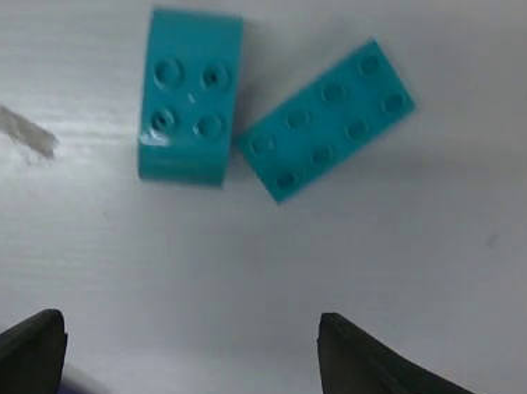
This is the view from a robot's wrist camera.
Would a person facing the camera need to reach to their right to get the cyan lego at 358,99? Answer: no
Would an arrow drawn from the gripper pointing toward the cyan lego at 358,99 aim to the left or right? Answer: right
